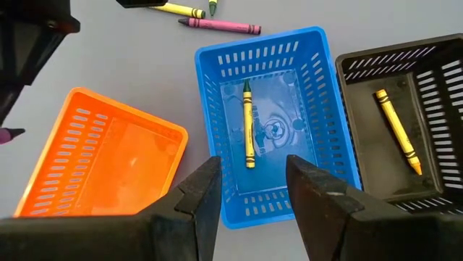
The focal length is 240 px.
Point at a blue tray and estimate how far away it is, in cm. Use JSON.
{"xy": [282, 60], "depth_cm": 23.5}
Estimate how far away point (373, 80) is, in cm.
24.7
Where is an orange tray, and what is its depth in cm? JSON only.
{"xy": [103, 174], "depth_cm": 25.2}
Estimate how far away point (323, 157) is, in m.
0.23
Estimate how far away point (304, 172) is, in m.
0.09
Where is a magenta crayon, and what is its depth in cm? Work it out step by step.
Position in the image: (244, 28)
Edge pixels: (178, 20), (260, 30)
Span in the image = √((260 − 178)² + (30 − 20)²) = 83 px
Real span ≈ 9.1 cm
Depth = focal length × real span / span in the image = 240 × 9.1 / 83 = 26.3 cm
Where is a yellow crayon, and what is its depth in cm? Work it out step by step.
Position in the image: (381, 95)
Edge pixels: (379, 91), (421, 175)
Span in the image = √((421 − 379)² + (175 − 91)²) = 94 px
Real span ≈ 9.3 cm
Depth = focal length × real span / span in the image = 240 × 9.3 / 94 = 23.7 cm
